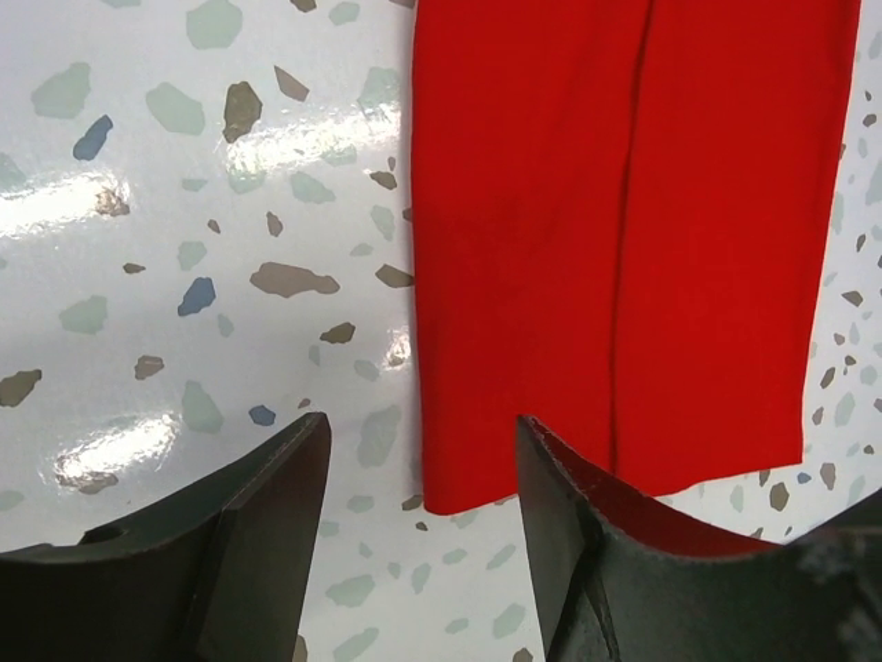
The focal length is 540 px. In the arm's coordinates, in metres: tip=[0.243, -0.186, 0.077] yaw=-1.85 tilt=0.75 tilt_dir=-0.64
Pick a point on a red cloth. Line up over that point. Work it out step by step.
Red cloth: pixel (626, 159)
Spot straight below the gripper: (372, 371)
Gap right in the image: about 0.111 m
Gap up in the image: about 0.088 m
Image right, in the arm's axes = (cos(yaw), sin(yaw)) = (cos(-1.85), sin(-1.85)) = (-0.276, -0.961)
Image up, in the arm's axes = (-sin(yaw), cos(yaw)) = (0.961, -0.276)
Move = gap right * image right + gap up * image up = 0.111 * (-0.276, -0.961) + 0.088 * (0.961, -0.276) = (0.054, -0.131) m
New position = tip + move = (0.243, -0.186) + (0.054, -0.131) = (0.297, -0.317) m
Length of the move = sqrt(0.054^2 + (-0.131)^2) = 0.142 m
Lined up to begin with (within 0.02 m)? 0.142 >= 0.02, so no
